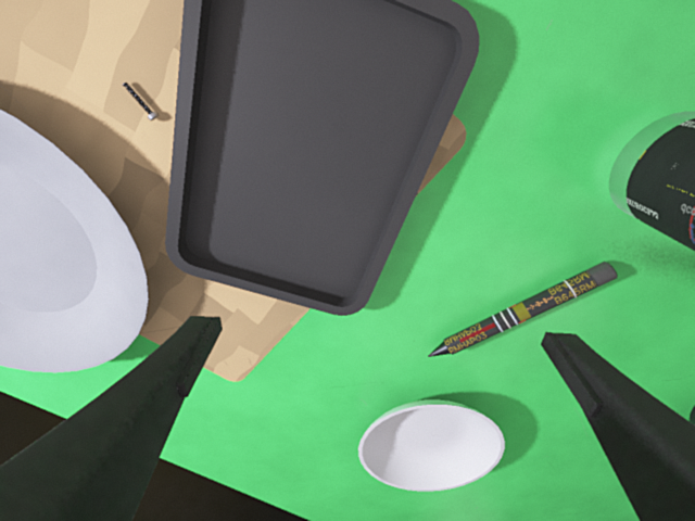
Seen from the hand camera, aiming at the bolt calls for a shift up.
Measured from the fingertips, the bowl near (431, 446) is 0.277m away.
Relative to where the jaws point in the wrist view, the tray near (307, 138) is 0.031m up.
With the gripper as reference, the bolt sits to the left.
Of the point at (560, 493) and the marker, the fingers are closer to the marker.
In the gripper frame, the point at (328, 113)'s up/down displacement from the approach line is 0.044m up.
